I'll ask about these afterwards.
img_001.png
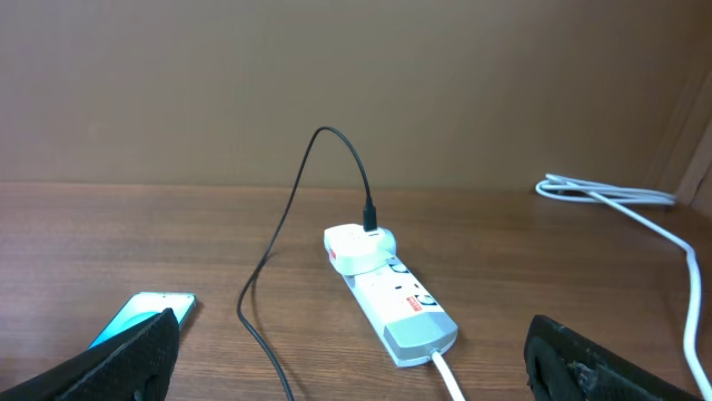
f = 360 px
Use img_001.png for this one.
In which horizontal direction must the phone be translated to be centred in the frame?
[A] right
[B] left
A
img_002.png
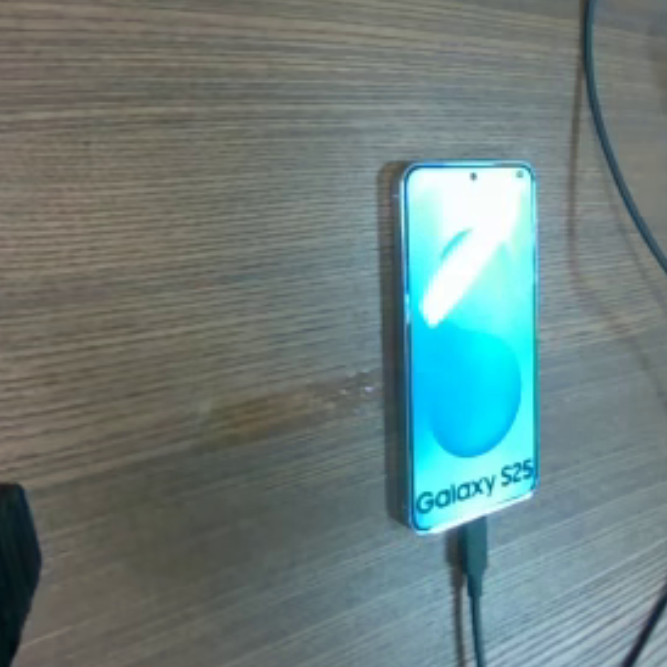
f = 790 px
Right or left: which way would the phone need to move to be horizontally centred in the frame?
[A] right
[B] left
B
